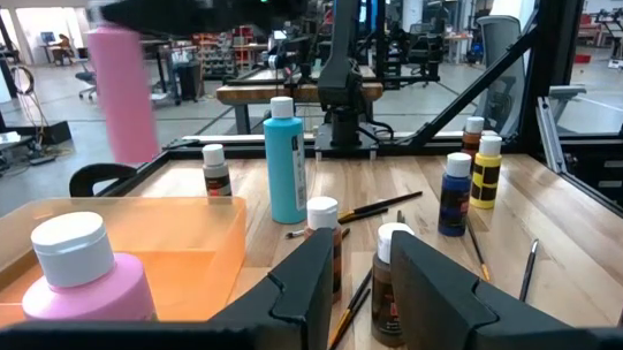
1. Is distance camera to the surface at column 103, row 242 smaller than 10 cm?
no
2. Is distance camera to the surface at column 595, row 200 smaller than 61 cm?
yes
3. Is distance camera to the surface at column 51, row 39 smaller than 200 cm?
no
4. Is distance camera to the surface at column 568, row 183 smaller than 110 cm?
yes
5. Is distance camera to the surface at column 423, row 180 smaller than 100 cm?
yes
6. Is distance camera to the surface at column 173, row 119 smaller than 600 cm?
yes
